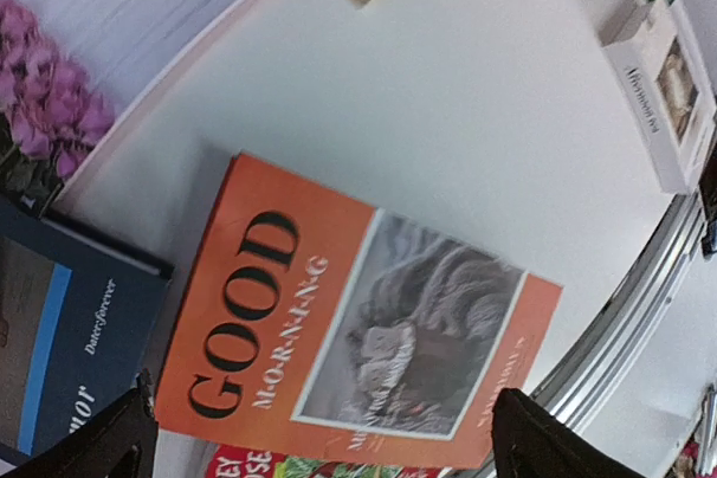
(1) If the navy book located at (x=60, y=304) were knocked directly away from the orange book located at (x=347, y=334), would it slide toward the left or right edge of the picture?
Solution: left
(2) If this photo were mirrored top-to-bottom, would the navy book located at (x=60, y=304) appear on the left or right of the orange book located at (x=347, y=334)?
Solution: left
